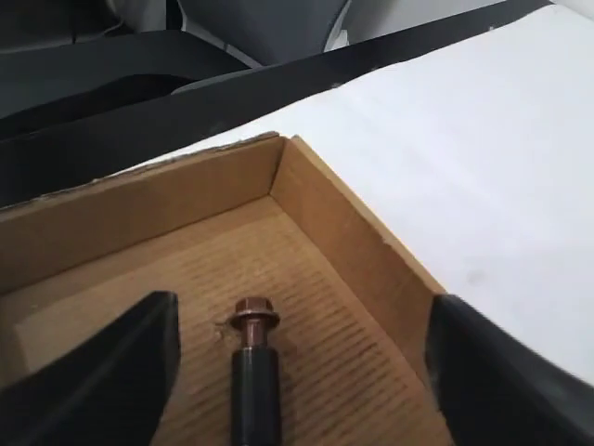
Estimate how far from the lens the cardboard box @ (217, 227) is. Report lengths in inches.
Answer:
9 inches
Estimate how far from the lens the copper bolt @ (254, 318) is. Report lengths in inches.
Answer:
7 inches
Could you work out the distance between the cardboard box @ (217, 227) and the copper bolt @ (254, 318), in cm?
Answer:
6 centimeters
